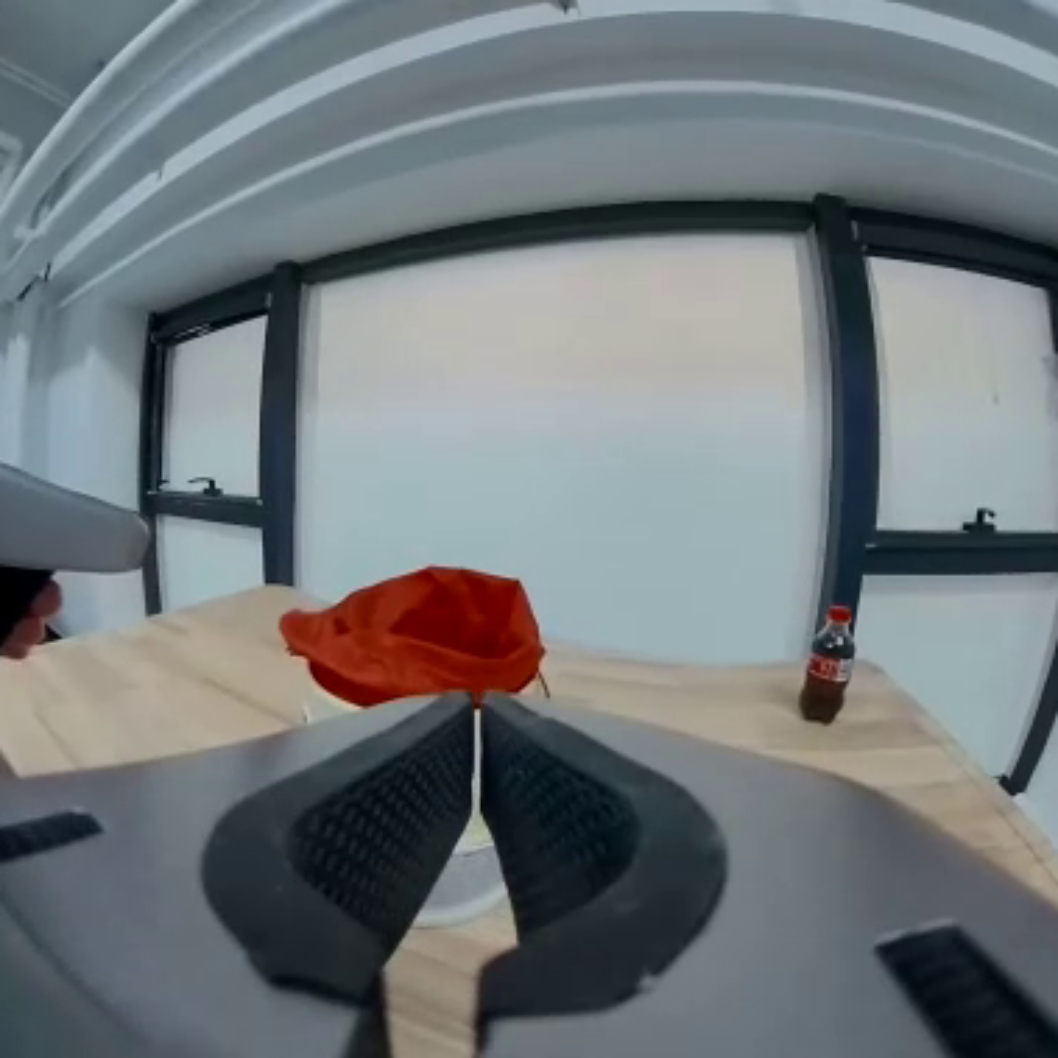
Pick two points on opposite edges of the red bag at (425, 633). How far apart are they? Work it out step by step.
True span ≈ 15.9 cm
Opposite edges: (287, 647), (535, 623)
Span in the image = sqrt((535 - 287)^2 + (647 - 623)^2) = 249 px
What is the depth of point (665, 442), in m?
1.008
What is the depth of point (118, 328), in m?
1.559
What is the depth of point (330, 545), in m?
1.384
